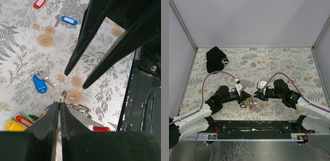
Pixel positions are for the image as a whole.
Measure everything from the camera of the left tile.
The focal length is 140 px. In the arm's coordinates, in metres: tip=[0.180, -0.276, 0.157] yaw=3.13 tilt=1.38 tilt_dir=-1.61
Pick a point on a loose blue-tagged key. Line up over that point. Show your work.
Loose blue-tagged key: pixel (40, 83)
Spot straight below the gripper: (49, 132)
Gap right in the picture: about -0.024 m
Gap up in the picture: about 0.101 m
Picture right, in the arm's axes = (cos(yaw), sin(yaw)) = (cos(3.13), sin(3.13)) = (-1.000, 0.012)
Picture up, in the arm's axes = (-sin(yaw), cos(yaw)) = (-0.012, -1.000)
Move = gap right * picture right + gap up * picture up = -0.024 * (-1.000, 0.012) + 0.101 * (-0.012, -1.000) = (0.023, -0.101) m
Target = tip + move = (0.180, -0.276) + (0.023, -0.101) = (0.203, -0.377) m
Length of the move = sqrt(0.023^2 + (-0.101)^2) = 0.104 m
Lined up already (within 0.02 m)? 0.104 >= 0.02, so no
